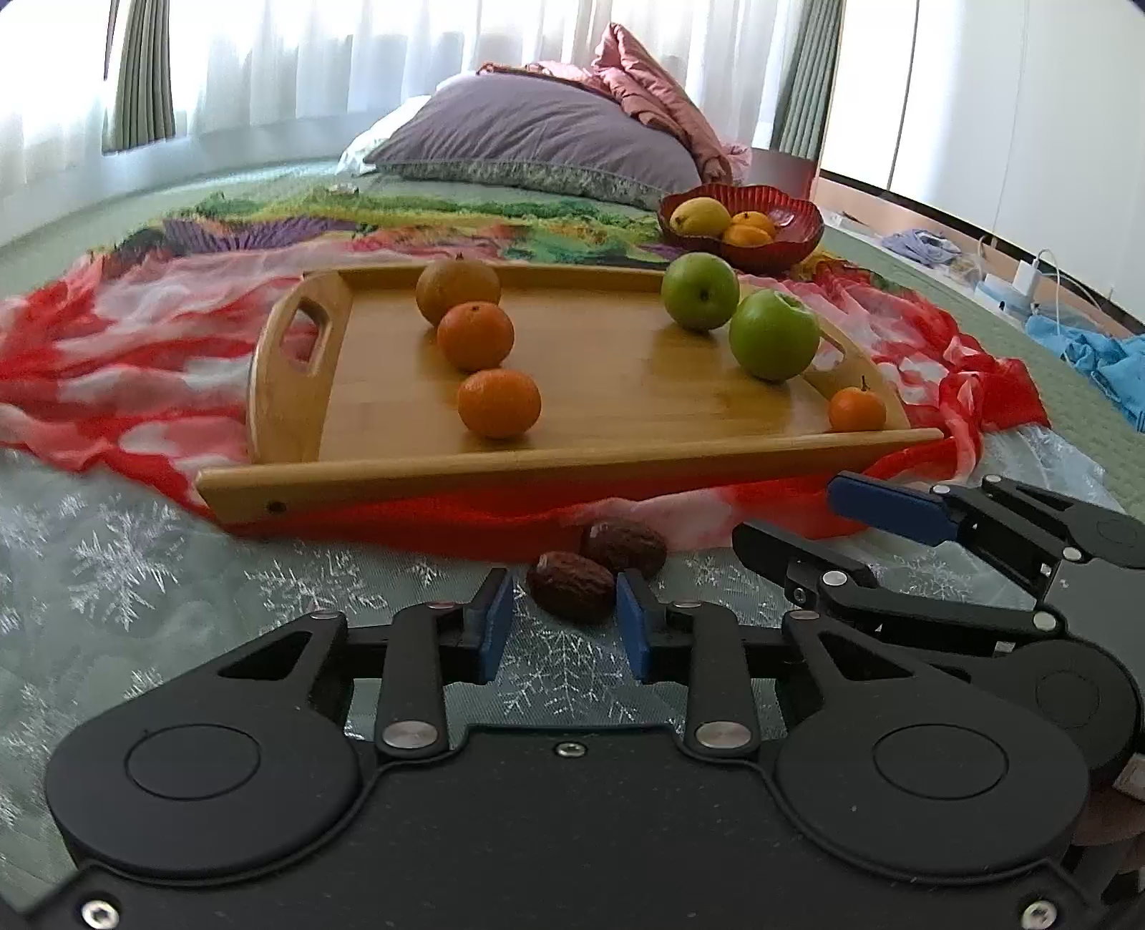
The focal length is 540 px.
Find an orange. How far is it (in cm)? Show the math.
Location: (499, 401)
Edges: (457, 403), (541, 403)
Apparent size = 541 − 457 = 84 px
Actual size ≈ 3.5 cm
Depth = focal length × actual size / apparent size = 540 × 3.5 / 84 = 22.5 cm
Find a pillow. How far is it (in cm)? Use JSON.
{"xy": [514, 130], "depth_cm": 87.3}
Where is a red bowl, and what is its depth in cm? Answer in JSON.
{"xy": [796, 217], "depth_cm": 61.3}
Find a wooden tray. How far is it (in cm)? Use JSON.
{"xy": [642, 398], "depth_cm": 28.0}
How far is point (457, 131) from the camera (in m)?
0.880
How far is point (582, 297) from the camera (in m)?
0.392
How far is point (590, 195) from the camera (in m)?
0.891
